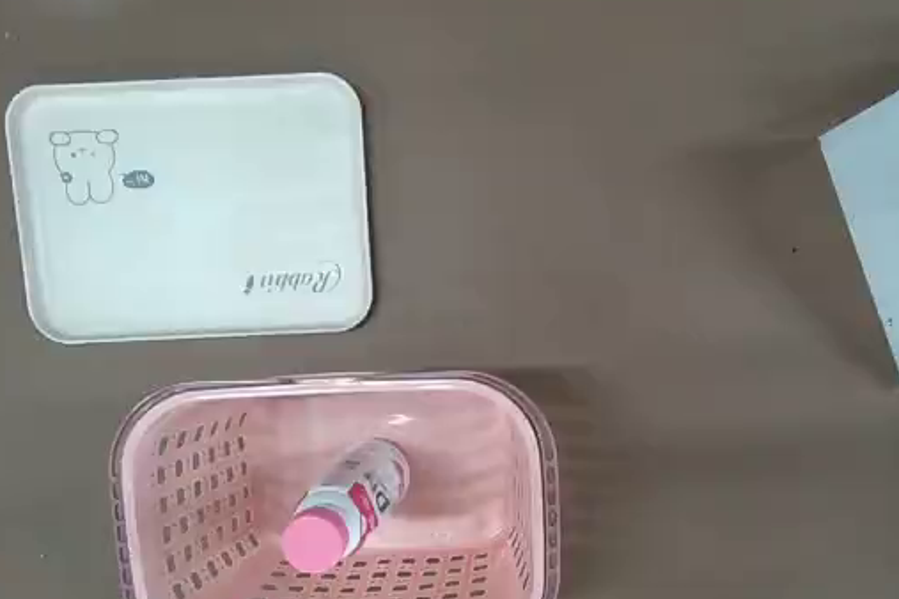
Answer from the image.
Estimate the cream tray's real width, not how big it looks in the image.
22.3 centimetres, roughly.

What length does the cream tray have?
Roughly 31.5 centimetres at its longest.

